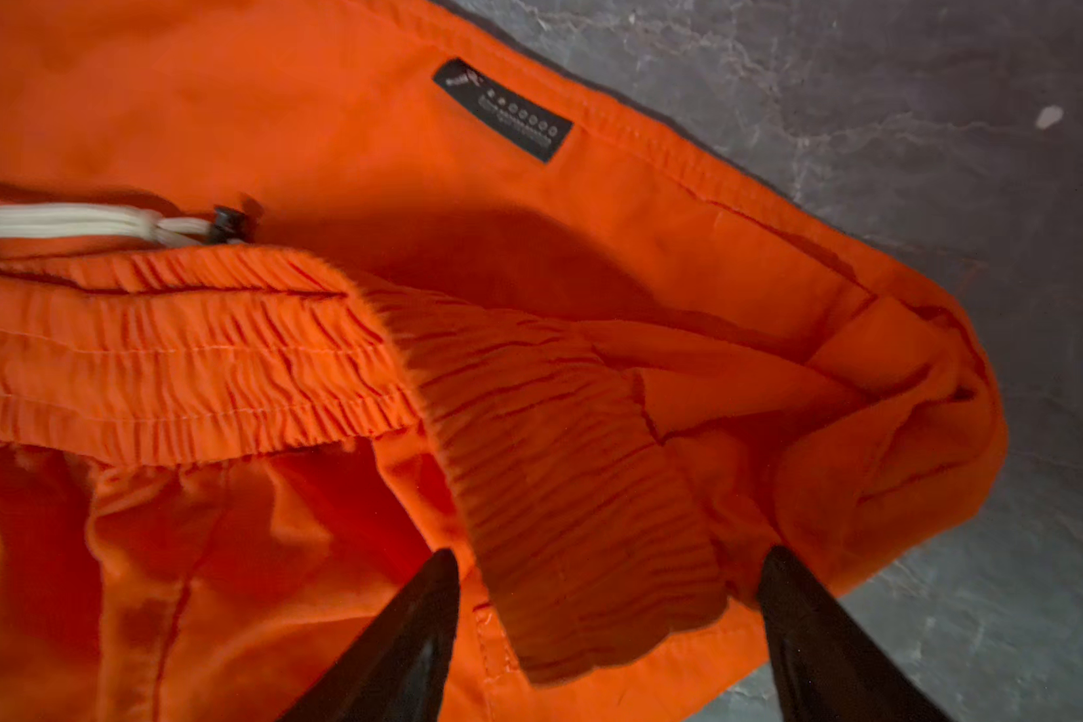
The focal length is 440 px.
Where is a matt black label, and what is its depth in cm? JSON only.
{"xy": [504, 109], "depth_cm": 12.8}
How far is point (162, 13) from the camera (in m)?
0.140
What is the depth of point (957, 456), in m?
0.108
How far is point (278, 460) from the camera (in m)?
0.126
